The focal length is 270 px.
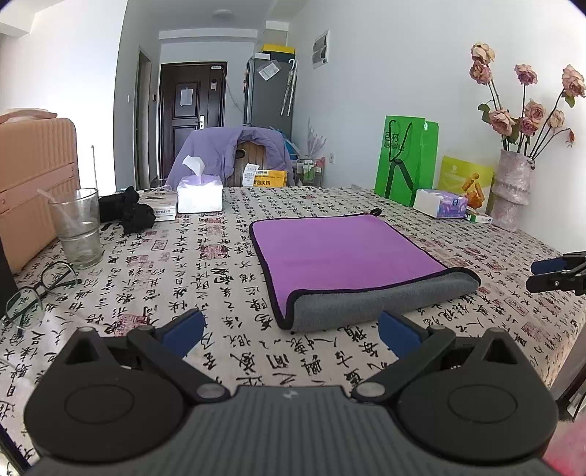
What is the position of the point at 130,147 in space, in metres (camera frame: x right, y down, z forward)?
(-2.013, -1.211, 2.839)

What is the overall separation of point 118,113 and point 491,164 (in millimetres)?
3166

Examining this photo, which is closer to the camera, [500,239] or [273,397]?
[273,397]

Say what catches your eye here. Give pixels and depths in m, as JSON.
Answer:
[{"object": "towel", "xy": [348, 256], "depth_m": 0.418}]

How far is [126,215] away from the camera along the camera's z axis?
449 millimetres

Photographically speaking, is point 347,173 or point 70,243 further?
point 347,173

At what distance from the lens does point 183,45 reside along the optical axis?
11.775ft

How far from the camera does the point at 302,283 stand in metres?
0.344

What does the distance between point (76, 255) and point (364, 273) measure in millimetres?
425

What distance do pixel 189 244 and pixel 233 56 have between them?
193.63 inches

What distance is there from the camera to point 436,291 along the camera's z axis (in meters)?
0.317

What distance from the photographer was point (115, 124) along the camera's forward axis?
2.219 meters

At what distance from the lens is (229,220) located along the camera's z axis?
549mm

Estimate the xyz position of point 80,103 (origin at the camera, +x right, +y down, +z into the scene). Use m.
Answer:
(-2.155, -1.439, 1.884)

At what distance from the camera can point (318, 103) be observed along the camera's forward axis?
2313mm

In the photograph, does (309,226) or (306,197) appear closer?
(309,226)

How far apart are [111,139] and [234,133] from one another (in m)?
1.980

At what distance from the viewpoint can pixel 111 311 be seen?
0.837 ft
